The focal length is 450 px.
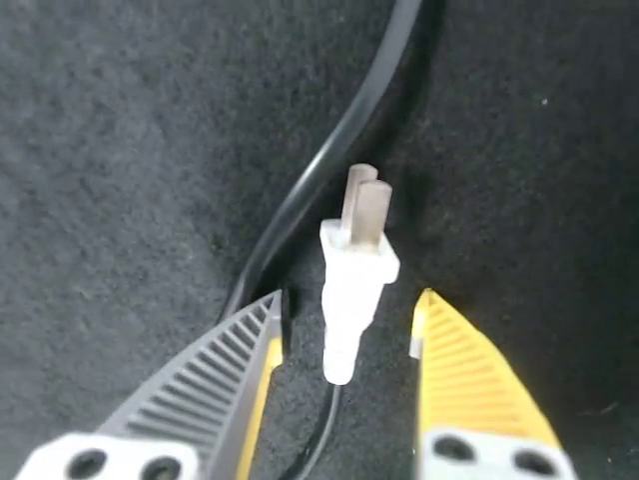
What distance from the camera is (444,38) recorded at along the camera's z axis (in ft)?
0.33

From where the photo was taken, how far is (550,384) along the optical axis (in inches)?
5.19

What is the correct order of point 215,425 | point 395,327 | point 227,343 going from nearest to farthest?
point 215,425
point 227,343
point 395,327

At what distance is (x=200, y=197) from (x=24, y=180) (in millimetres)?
44

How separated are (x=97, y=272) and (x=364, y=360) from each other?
0.255 feet

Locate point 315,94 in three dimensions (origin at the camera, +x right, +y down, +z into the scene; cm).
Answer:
(0.1, -3.2, 10.5)

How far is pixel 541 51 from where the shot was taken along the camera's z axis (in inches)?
3.97

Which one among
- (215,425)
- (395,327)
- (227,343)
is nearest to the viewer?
(215,425)

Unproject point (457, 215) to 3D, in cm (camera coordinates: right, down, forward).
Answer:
(3.8, -0.5, 11.5)

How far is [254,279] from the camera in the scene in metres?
0.12

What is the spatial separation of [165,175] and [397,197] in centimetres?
5.8

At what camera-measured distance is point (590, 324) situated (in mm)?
125

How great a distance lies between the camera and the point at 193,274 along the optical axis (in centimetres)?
12.2

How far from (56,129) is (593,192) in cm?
13.1

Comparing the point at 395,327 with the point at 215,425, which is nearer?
the point at 215,425

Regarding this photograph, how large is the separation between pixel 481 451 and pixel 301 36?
88 millimetres

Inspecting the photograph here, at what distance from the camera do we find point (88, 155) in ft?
0.36

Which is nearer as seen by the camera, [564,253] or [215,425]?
[215,425]

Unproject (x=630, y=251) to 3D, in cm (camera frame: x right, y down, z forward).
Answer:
(8.2, 0.4, 11.7)

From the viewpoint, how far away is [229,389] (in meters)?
0.09

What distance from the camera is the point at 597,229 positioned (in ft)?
0.38

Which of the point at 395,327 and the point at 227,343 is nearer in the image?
the point at 227,343
